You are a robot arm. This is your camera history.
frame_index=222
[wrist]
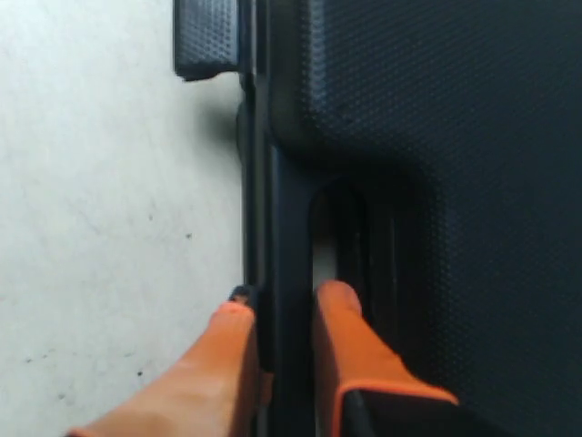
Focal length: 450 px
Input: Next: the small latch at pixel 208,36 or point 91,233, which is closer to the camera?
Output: small latch at pixel 208,36
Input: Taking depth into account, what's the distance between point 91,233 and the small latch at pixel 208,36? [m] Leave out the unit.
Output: 0.075
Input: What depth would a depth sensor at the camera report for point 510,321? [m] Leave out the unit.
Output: 0.118
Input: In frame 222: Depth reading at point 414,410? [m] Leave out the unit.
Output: 0.063
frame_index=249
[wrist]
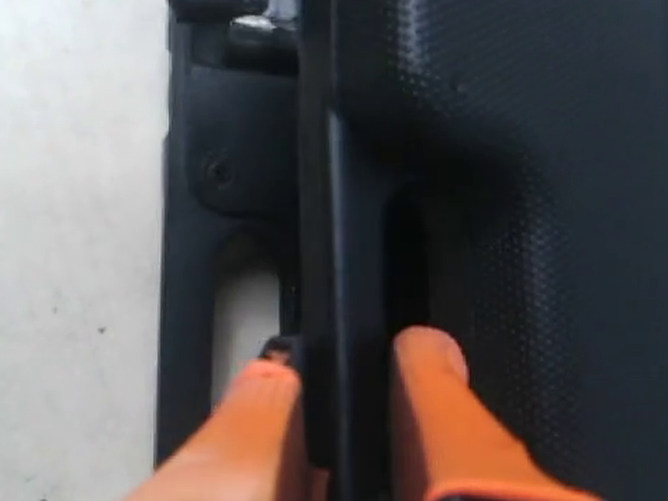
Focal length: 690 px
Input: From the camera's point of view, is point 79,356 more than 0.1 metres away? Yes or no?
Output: yes
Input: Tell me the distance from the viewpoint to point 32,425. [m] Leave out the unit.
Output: 0.204
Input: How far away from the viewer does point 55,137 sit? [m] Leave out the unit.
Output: 0.213
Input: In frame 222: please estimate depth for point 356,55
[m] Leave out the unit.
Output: 0.108
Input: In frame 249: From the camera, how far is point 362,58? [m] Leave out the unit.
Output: 0.108
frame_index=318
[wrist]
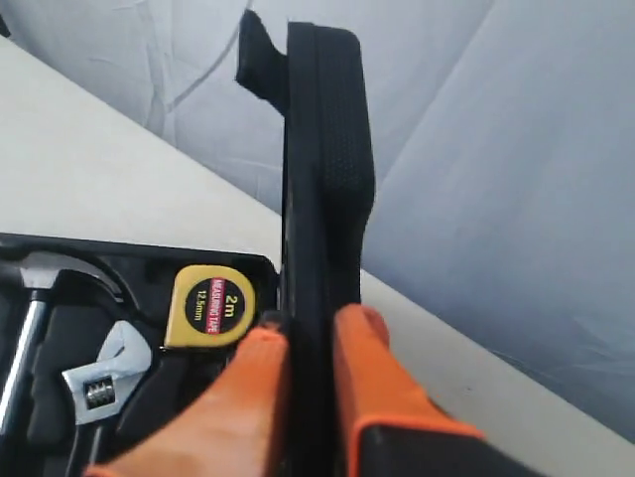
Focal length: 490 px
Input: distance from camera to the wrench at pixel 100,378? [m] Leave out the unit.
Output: 0.296
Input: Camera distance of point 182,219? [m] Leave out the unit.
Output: 0.381
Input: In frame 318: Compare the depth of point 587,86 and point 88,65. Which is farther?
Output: point 88,65
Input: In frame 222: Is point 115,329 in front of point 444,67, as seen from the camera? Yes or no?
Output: no
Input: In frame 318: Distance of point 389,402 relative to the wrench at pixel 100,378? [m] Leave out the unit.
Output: 0.268
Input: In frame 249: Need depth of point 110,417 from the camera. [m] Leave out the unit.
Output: 0.211
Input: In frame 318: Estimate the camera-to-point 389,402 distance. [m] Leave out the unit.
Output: 0.078
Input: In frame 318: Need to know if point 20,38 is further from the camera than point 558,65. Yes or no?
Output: yes
